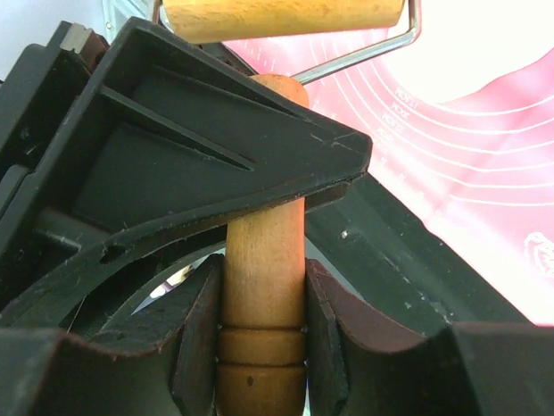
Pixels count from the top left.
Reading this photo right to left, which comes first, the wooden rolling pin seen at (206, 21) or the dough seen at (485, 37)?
the dough
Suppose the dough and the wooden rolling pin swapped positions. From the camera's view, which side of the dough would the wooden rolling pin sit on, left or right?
right
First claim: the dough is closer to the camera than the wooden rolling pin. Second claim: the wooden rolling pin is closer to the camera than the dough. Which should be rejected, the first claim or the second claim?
the first claim
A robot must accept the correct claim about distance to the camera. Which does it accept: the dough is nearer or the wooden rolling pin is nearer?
the wooden rolling pin is nearer
